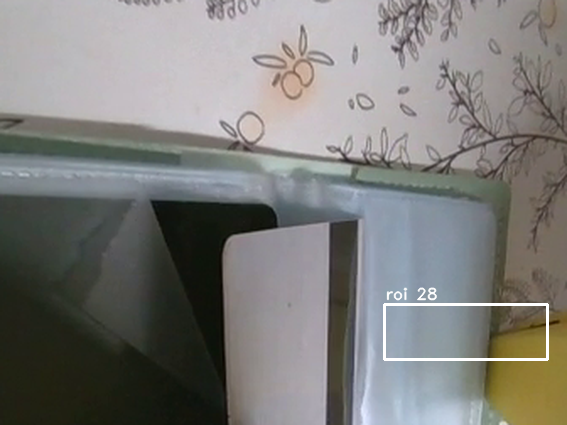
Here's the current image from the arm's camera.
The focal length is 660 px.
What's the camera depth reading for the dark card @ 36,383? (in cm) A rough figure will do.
9 centimeters
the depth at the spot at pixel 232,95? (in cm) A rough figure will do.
11 centimeters
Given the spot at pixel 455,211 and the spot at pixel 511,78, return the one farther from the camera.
the spot at pixel 511,78
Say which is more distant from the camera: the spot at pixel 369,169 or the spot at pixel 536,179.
the spot at pixel 536,179
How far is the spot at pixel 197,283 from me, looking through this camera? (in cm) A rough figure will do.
11 centimeters
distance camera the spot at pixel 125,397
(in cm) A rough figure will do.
10 centimeters
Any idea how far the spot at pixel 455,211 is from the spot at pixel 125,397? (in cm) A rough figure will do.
9 centimeters
